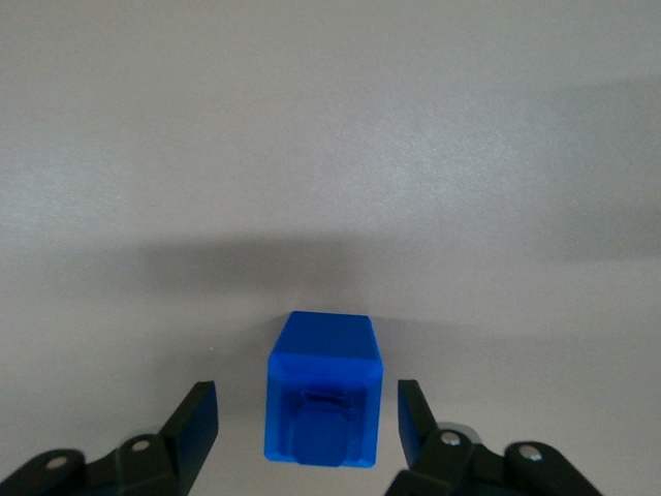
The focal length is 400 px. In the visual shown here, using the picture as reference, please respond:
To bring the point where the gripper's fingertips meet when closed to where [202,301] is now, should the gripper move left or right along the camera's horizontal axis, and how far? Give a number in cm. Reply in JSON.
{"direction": "left", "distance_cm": 6.3}

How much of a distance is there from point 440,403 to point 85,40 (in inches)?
10.78

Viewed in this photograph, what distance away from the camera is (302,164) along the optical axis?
21.2cm

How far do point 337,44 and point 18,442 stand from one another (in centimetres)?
28.5

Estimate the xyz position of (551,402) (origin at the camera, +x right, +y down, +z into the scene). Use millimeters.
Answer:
(121, 86, 221)

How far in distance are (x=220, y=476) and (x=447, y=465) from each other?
0.185 meters

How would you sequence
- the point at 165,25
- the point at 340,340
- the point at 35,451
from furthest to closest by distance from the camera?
the point at 35,451 > the point at 165,25 > the point at 340,340

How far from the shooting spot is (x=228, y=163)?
8.35 inches

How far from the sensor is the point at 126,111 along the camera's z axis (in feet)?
0.690

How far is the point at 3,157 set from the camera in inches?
8.37

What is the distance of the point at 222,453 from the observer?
0.226 meters

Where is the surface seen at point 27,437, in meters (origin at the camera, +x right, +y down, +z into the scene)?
(-0.176, 0.108, 0.226)

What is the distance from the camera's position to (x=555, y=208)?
212mm

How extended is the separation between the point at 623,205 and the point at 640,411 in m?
0.116

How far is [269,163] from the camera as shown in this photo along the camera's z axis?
21.2cm

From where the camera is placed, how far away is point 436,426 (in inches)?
4.28

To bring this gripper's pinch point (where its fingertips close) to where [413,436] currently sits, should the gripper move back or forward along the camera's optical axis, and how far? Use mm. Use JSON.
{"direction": "back", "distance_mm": 44}

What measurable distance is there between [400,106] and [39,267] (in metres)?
0.215

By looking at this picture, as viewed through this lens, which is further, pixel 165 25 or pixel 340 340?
pixel 165 25

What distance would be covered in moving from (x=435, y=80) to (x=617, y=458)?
234 mm

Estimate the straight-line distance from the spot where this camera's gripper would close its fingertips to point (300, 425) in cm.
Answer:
1.5

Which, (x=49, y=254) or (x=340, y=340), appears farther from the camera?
(x=49, y=254)

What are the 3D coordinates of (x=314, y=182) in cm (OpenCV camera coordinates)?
(-1.1, -3.5, 21.3)

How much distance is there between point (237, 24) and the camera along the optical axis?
20.6cm

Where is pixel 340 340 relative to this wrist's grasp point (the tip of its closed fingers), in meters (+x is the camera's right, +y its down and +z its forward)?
(0.012, -0.013, 0.021)

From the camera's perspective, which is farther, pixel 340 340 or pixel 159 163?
pixel 159 163

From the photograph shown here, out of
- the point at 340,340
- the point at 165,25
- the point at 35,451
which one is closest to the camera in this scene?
the point at 340,340
